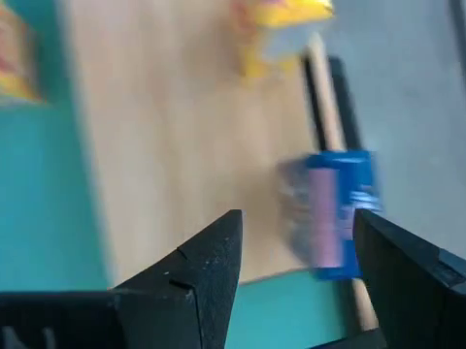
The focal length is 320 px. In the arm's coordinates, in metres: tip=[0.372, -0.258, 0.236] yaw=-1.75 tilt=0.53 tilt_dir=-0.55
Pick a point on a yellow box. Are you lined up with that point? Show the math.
Yellow box: at (0, 63)
Going straight down, the gripper lands at: (247, 218)
Offset right in the picture ≈ -0.187 m
Offset up in the picture ≈ 0.113 m
Picture right, in the arm's axes = (cos(yaw), sin(yaw)) = (cos(-1.75), sin(-1.75)) = (-0.178, -0.984)
Picture up, in the arm's axes = (-sin(yaw), cos(yaw)) = (0.984, -0.178)
Move = offset right × picture right + offset up × picture up = -0.187 × (-0.178, -0.984) + 0.113 × (0.984, -0.178) = (0.144, 0.164) m
Target = tip + move = (0.372, -0.258) + (0.144, 0.164) = (0.516, -0.094) m
Distance to move = √(0.144² + 0.164²) = 0.218 m
Lined up (within 0.02 m)? 0.218 ≥ 0.02, so no
